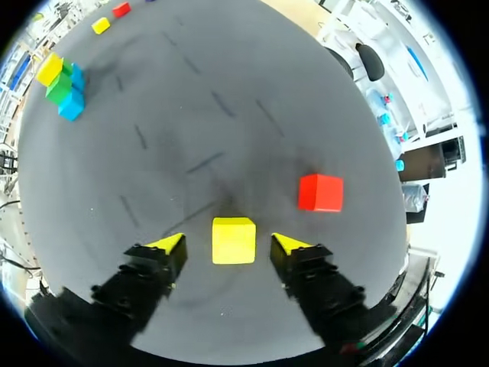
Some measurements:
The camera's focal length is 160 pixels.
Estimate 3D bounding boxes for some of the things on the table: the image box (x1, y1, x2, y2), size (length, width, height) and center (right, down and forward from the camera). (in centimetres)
1. red cube: [298, 174, 343, 212], [3.5, 3.0, 2.9], [6.8, 0.9, 13.6] cm

